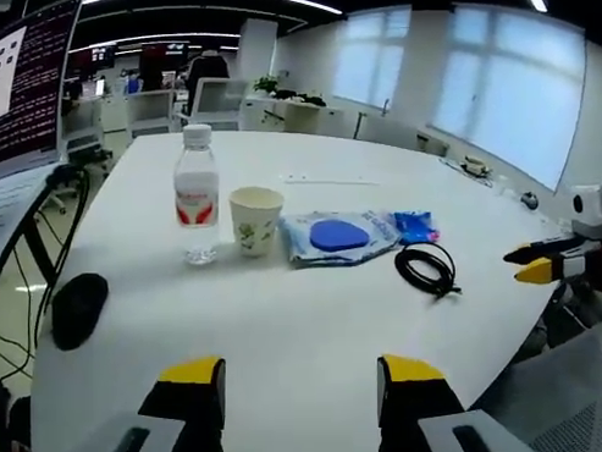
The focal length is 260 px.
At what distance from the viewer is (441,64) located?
91.56 inches

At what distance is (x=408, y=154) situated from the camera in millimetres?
1348

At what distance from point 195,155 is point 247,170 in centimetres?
39.6

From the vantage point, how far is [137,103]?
1.990 metres

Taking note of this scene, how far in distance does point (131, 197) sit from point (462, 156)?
2899 millimetres

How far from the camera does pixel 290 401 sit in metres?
0.188

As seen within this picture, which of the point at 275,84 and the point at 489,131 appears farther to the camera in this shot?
the point at 275,84

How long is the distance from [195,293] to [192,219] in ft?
0.286

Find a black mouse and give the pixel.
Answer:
(78, 310)

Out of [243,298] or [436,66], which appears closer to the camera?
[243,298]

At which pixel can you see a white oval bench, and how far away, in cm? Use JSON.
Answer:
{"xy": [307, 321], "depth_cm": 27.3}

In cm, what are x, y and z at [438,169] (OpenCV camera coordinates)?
(73.7, -31.8, 122.5)

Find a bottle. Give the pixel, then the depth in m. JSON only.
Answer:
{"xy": [197, 193], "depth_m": 0.269}

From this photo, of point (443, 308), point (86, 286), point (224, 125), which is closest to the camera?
point (86, 286)

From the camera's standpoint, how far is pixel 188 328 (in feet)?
0.771

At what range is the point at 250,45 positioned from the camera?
516.2 centimetres

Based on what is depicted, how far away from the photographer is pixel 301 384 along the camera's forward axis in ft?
0.674

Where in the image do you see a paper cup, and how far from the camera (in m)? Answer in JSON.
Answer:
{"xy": [255, 219], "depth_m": 0.319}

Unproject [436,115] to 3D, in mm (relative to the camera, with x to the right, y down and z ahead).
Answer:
(1577, -1331, 2539)

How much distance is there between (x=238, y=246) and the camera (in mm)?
353

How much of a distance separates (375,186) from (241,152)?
1.400 ft
